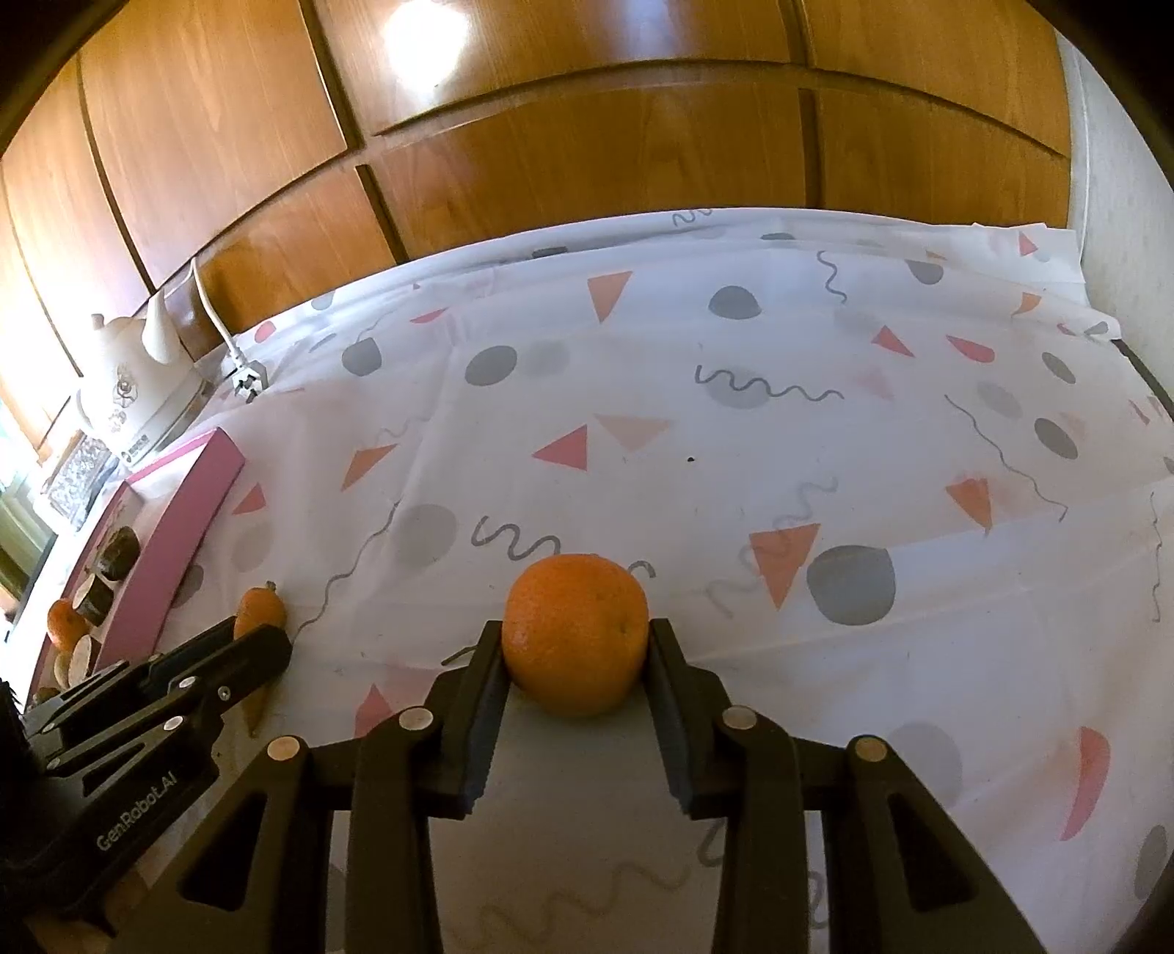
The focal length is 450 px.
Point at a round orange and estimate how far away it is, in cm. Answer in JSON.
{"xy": [577, 635], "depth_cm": 9.8}
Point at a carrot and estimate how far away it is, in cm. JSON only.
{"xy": [257, 609], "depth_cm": 14.0}
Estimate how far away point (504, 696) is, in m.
0.104
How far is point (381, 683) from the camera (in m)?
0.128
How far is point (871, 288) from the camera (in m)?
0.201
